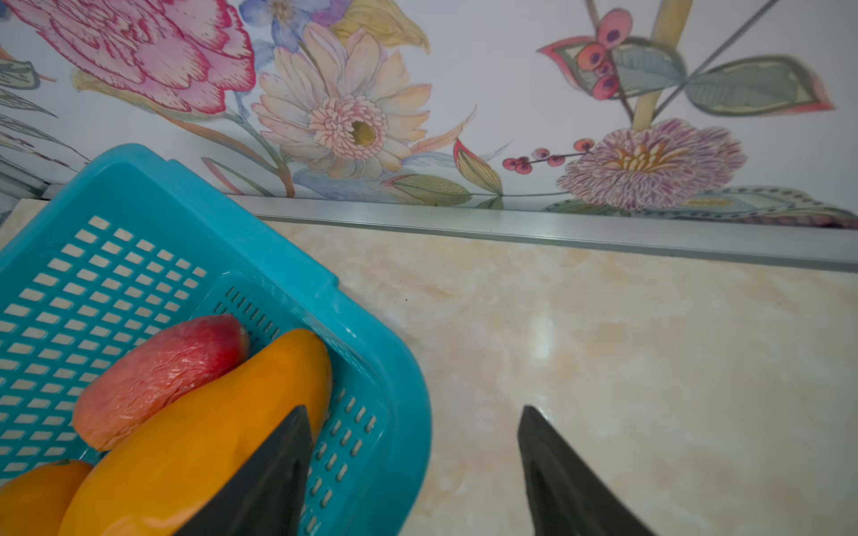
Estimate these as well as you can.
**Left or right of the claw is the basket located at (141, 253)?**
Left

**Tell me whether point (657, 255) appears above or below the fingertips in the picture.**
Above

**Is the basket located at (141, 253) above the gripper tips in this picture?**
Yes

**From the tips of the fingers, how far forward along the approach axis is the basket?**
12.3 cm

